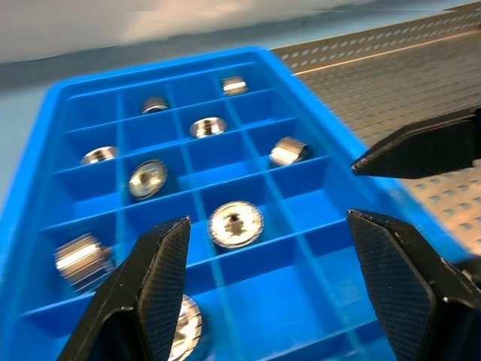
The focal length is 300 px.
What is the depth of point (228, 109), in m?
0.28
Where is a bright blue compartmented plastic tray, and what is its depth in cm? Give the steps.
Location: (282, 297)
Edges: (6, 204), (415, 204)
Size in pixels = 415 − 6 = 409 px
Physical size ≈ 24.6 cm
Depth = focal length × physical size / size in pixels = 300 × 24.6 / 409 = 18.0 cm
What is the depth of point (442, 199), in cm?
27.2
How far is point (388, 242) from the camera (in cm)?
7.6
